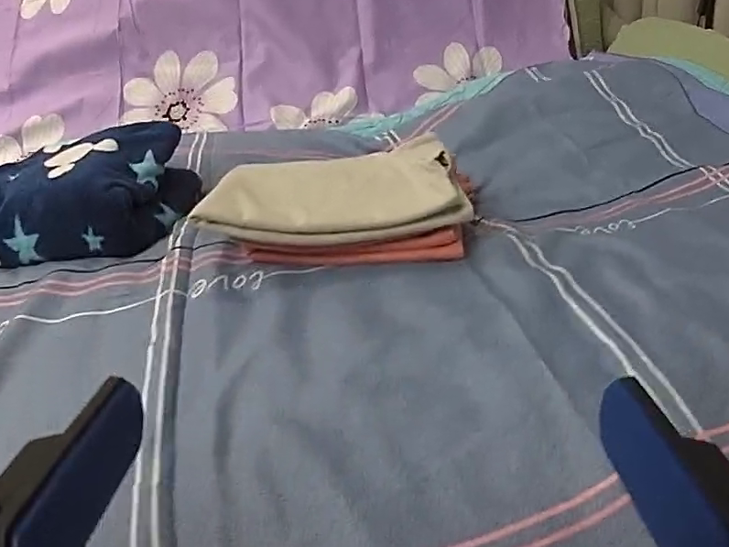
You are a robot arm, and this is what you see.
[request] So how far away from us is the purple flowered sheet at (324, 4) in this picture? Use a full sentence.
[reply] The distance between the camera and the purple flowered sheet at (324, 4) comes out to 109.7 centimetres.
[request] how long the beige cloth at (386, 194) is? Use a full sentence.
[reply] The true length of the beige cloth at (386, 194), not its pixel size, is 21.8 centimetres.
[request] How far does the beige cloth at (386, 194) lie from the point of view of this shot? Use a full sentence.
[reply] The distance between the camera and the beige cloth at (386, 194) comes out to 47.4 centimetres.
